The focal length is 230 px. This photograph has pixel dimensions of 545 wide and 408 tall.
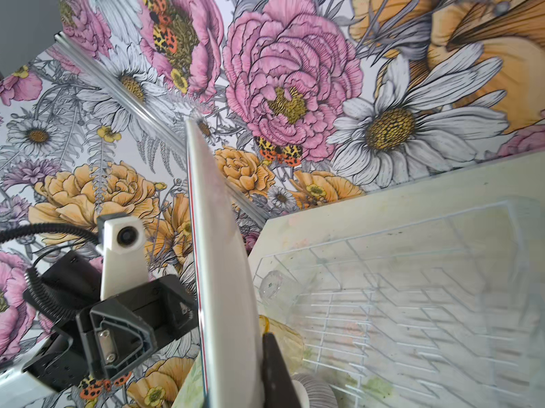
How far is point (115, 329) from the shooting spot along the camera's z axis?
18.5cm

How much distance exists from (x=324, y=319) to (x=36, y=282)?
470mm

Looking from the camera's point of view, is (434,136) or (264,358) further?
(434,136)

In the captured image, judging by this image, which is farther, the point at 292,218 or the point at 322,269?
the point at 292,218

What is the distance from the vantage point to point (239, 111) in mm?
648

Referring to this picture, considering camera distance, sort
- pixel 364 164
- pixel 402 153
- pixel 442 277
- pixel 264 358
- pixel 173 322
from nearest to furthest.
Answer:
pixel 264 358 < pixel 173 322 < pixel 442 277 < pixel 402 153 < pixel 364 164

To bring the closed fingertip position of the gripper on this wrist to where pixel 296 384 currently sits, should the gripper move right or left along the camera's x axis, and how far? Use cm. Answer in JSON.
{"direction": "right", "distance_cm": 4.5}

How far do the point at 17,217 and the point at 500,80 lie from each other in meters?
1.098

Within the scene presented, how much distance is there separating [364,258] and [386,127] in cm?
25.9

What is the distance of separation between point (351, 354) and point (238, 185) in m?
0.703

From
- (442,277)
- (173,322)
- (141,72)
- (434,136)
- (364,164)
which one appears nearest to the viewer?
(173,322)

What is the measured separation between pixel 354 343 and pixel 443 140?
393 millimetres

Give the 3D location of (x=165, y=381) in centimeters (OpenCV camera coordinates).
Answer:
(-36.7, 57.0, 71.9)

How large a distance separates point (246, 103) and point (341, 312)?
1.702 feet

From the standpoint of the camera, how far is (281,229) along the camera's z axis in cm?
85.3

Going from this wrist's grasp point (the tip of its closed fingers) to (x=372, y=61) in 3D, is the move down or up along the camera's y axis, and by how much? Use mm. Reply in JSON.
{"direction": "up", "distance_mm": 284}

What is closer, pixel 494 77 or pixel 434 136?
pixel 494 77

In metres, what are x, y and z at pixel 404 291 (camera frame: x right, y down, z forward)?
(0.219, 0.140, 0.403)

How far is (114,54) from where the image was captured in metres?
0.689

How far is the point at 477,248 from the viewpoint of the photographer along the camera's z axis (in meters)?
0.373

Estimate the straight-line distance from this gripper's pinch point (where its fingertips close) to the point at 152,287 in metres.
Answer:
0.192

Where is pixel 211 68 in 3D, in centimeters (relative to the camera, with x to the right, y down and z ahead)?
(-16.0, -32.0, 58.1)

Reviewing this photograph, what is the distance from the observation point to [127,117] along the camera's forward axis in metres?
0.799

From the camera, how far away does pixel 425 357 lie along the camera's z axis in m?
0.326

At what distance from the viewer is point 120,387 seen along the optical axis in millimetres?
647

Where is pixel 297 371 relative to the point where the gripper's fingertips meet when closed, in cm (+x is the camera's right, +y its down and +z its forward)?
(5.6, 25.2, 34.7)

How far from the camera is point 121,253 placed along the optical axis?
21.9cm
